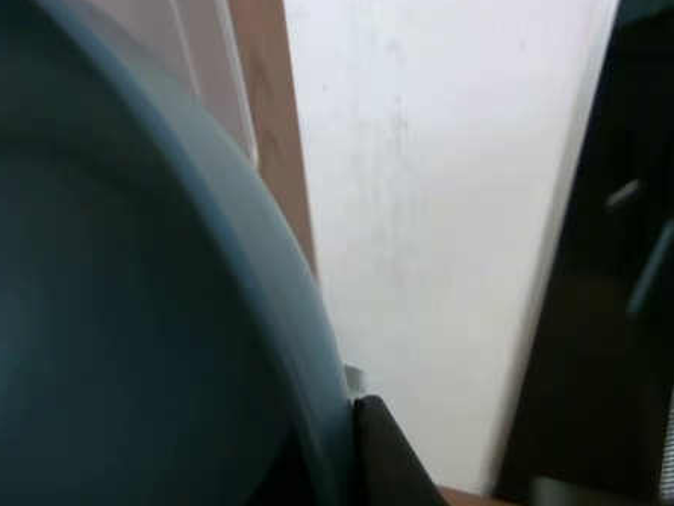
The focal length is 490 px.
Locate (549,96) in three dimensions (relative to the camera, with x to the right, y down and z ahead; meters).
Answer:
(0.248, -0.184, 0.570)

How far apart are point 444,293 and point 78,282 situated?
29.44 inches

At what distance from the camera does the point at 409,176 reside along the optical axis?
693 mm

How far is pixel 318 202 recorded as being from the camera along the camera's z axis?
769mm

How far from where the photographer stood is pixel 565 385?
3.355 feet

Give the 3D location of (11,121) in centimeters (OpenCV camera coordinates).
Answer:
(-7.4, -3.0, 11.1)

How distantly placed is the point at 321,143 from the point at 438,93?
17.9cm

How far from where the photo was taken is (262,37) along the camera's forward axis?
21.64 inches

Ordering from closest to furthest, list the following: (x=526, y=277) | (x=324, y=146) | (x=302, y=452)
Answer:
(x=302, y=452) → (x=324, y=146) → (x=526, y=277)

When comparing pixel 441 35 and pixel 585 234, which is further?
pixel 585 234

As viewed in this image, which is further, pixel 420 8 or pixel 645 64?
pixel 645 64

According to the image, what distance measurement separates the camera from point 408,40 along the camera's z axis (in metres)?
0.571

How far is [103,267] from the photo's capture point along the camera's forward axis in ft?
0.384

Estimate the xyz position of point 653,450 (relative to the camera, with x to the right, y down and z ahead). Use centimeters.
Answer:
(71.7, 44.8, 110.8)

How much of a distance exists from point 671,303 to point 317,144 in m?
0.689

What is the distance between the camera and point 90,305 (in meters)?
0.122

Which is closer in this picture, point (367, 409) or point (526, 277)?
point (367, 409)

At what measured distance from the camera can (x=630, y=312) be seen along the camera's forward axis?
886 millimetres

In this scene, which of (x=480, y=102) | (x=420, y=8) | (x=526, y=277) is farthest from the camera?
(x=526, y=277)

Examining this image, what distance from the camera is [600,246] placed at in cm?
79.3

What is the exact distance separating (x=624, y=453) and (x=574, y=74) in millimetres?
975

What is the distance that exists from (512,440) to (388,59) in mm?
941

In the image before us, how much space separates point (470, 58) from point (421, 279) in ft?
1.212
